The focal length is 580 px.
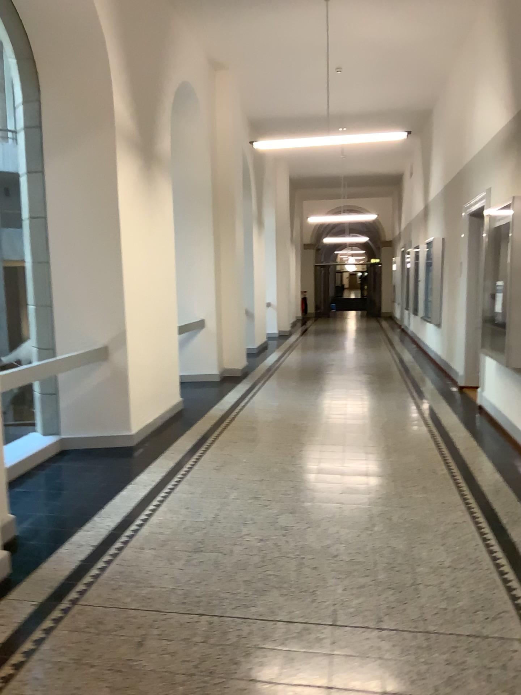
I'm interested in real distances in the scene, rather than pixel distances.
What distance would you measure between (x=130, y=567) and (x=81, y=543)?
0.47 m

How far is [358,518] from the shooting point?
368 centimetres

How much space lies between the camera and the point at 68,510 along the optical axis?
387 centimetres

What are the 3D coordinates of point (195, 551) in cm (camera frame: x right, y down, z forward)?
(-37, 116, 327)

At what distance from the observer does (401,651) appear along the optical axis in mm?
2373

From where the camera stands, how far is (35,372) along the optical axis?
13.8ft

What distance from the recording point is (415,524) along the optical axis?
3.58m

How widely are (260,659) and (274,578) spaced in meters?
0.62

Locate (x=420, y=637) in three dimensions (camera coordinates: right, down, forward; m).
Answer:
(0.67, 1.24, 2.45)

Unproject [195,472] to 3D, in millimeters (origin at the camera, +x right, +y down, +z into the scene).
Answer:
(-524, 1004, 4586)

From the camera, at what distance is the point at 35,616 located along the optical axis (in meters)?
2.66

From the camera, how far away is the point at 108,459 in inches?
195

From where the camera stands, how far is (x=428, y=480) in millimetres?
4324

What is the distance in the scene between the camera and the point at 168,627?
2557mm

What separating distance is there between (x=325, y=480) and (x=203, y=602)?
181 cm
